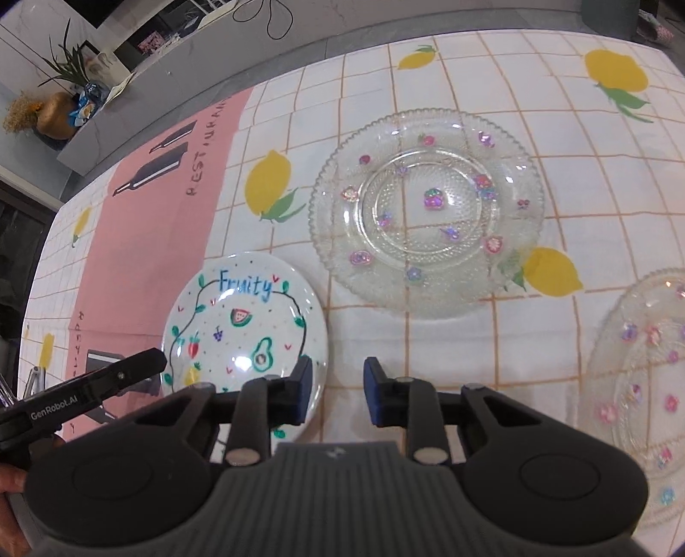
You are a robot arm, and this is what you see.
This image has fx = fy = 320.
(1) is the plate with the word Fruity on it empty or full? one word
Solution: Empty
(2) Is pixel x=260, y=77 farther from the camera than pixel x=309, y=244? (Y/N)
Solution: Y
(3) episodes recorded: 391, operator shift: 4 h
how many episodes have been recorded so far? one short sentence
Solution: 391 episodes have been recorded so far.
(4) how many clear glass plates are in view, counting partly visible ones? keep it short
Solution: Two glass plates
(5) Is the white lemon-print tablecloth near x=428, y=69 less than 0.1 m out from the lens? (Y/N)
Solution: N
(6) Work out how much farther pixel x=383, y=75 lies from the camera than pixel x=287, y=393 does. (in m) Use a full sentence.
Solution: In this image, pixel x=383, y=75 is behind pixel x=287, y=393 by roughly 0.158 m.
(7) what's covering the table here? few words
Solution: White checked cloth with lemons
